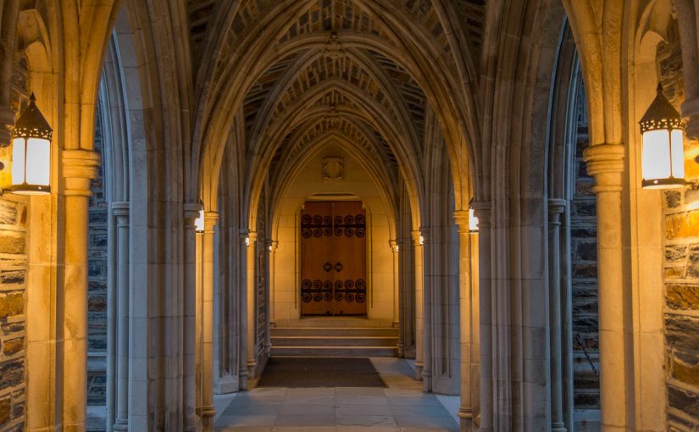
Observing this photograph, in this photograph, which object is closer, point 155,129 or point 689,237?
point 689,237

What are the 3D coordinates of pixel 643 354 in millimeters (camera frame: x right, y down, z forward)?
(1622, 764, 4379)

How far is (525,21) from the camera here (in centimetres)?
734

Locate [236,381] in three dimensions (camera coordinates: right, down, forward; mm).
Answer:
(-1905, 2799, 13414)

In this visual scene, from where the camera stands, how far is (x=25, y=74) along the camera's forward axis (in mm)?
4523

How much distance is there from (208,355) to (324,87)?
698 centimetres

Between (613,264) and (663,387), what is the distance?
72 cm

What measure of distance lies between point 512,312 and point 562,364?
0.87 metres

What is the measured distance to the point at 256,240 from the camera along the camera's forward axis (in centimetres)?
1559

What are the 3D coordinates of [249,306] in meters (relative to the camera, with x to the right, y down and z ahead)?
(-1.89, 1.71, 15.03)

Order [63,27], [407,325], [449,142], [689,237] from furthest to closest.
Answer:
[407,325] > [449,142] > [63,27] > [689,237]

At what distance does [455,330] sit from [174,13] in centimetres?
721

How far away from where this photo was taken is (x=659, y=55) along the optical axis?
437 cm

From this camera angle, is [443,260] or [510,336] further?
[443,260]

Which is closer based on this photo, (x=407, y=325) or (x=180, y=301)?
(x=180, y=301)

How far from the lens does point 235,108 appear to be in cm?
1002

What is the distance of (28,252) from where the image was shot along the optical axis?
176 inches

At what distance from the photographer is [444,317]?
41.9 feet

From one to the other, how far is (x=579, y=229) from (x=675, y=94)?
4.55m

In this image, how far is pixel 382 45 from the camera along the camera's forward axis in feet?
37.2

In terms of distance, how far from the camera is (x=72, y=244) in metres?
4.77

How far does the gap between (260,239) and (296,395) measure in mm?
5649

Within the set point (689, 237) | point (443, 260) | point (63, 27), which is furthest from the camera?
point (443, 260)
